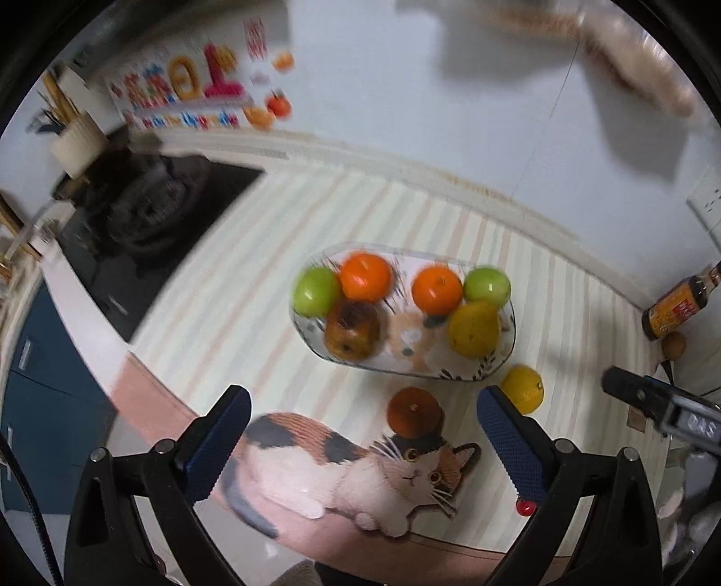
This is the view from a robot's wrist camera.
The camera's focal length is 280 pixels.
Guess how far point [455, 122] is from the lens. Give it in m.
0.318 m
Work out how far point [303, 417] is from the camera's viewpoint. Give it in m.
0.289 m
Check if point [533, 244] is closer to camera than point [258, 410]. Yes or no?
No
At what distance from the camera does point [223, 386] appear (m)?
0.300 m
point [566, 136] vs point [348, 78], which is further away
Point [348, 78]
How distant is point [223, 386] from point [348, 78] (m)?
0.469 m
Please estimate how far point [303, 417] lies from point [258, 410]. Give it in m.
0.055 m
